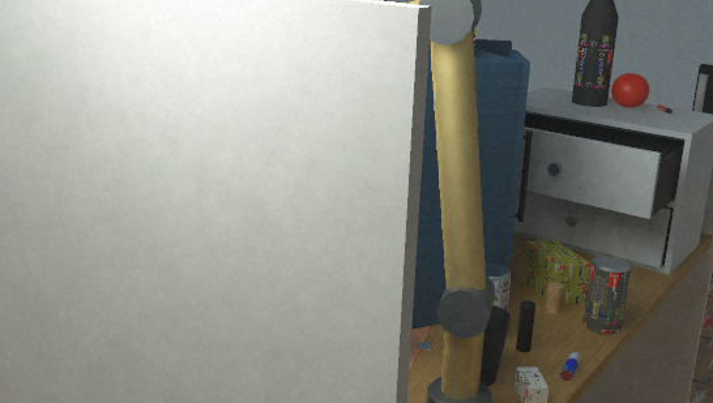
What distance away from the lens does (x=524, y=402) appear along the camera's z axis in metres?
1.24

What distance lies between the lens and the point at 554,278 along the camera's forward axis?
1.56 metres

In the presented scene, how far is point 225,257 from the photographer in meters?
0.86

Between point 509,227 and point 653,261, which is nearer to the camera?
point 509,227

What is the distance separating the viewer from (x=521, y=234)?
74.69 inches

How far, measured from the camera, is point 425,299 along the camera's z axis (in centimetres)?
144.5

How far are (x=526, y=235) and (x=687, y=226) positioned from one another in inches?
13.18

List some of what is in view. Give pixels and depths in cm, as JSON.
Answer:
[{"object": "box", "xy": [530, 386], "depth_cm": 123.1}, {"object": "cylinder", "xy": [525, 326], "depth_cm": 137.8}, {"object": "can", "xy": [606, 295], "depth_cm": 143.5}, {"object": "bottle", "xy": [597, 43], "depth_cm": 178.6}]

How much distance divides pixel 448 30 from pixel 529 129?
2.256 ft

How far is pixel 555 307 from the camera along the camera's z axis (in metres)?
1.53

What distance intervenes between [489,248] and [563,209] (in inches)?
16.00

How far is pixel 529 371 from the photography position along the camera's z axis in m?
1.27

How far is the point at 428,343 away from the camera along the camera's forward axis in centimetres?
140.3

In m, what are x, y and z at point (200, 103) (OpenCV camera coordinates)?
(-0.147, -0.092, 0.823)

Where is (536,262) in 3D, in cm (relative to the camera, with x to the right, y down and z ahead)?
(33.8, 11.6, 161.8)

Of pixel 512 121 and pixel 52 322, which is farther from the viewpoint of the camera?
pixel 512 121

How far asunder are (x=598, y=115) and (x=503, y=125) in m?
0.44

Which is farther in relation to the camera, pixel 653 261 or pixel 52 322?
pixel 653 261
